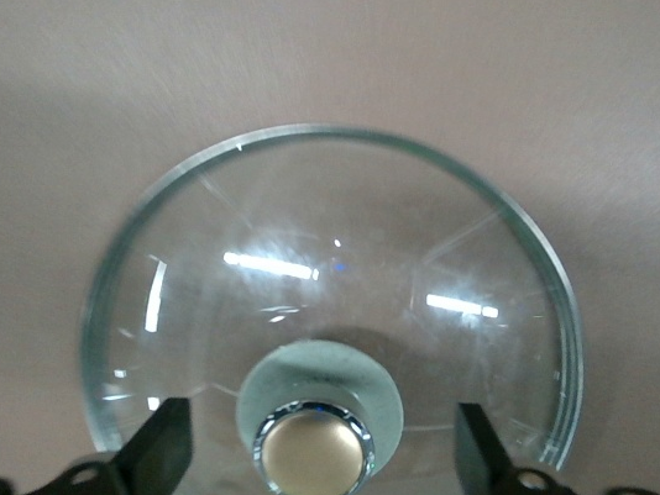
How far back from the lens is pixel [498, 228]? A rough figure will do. 8 inches
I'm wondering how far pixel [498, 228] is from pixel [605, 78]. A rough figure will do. 3 inches
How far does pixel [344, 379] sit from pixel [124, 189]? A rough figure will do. 5 inches
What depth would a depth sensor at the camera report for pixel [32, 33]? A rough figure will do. 8 inches
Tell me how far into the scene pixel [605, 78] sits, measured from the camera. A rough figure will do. 8 inches
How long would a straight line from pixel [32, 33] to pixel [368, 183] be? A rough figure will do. 6 inches
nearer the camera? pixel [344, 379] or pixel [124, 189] pixel [344, 379]
